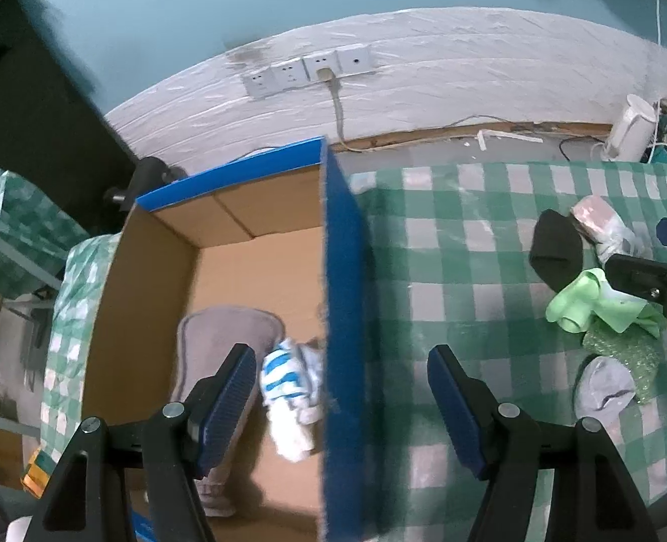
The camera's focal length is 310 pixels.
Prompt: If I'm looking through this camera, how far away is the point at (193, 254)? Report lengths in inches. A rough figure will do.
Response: ~14 inches.

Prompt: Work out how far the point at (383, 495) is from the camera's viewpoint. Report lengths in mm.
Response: ~190 millimetres.

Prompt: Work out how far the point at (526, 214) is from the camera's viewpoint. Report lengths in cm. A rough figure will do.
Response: ~27 centimetres.

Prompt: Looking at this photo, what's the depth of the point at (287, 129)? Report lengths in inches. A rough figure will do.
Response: ~33 inches.

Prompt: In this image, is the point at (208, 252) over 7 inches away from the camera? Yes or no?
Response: Yes.

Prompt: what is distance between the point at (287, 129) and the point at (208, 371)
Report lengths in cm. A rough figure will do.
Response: ~78 centimetres.

